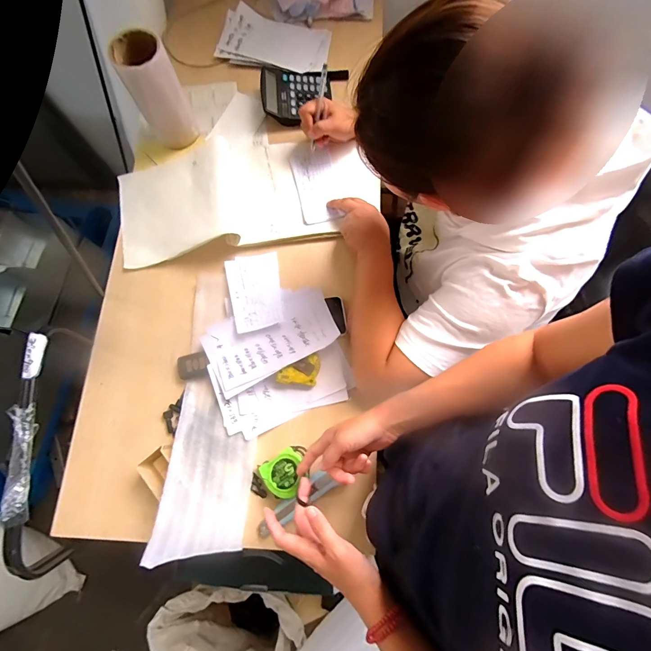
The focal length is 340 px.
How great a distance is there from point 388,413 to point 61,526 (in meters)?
0.52

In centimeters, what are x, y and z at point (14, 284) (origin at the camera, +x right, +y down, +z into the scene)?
(-108.4, -14.4, 117.3)

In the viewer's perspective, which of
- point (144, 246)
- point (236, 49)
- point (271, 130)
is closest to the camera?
point (144, 246)

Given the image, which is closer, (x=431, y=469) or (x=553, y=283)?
(x=431, y=469)

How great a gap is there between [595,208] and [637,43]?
1.05 meters

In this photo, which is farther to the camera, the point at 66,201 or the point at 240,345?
the point at 66,201

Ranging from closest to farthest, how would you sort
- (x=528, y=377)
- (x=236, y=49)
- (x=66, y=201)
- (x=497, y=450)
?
(x=497, y=450) → (x=528, y=377) → (x=236, y=49) → (x=66, y=201)

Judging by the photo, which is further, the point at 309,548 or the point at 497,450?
the point at 309,548

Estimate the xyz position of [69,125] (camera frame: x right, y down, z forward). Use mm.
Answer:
(-946, -737, 1240)

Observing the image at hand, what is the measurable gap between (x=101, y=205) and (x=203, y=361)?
132.2cm

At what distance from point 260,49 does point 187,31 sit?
166 millimetres

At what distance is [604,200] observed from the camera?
0.39 m

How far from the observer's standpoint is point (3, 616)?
94.1 centimetres

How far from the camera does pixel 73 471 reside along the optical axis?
0.53 metres

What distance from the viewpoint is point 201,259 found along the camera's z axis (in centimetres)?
62.1

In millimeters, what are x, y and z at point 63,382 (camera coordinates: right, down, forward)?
(-995, 216, 1277)

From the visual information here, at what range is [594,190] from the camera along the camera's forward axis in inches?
15.22

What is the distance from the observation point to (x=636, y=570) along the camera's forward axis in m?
0.14

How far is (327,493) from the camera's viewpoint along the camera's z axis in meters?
0.52

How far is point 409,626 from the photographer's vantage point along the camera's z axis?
0.32 meters

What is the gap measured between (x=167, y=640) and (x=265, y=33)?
1413mm

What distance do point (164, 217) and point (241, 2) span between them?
0.53 m

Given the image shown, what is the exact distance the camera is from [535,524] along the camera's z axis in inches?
6.91
